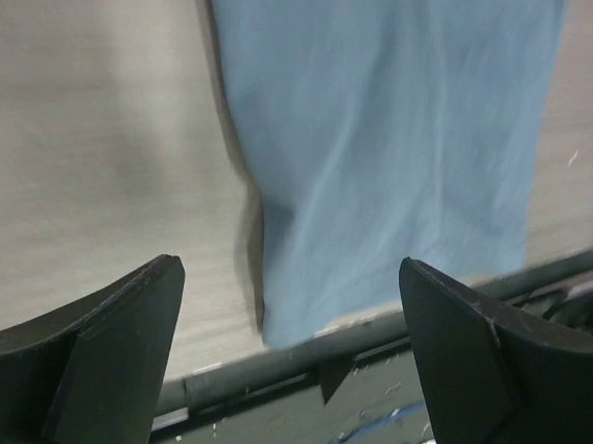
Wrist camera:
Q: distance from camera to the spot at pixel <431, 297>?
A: Its depth is about 116 mm.
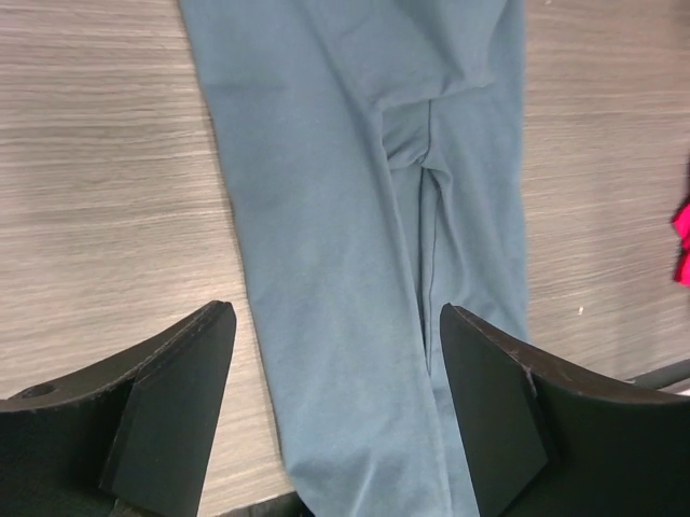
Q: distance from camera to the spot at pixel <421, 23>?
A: Its depth is about 300 mm.
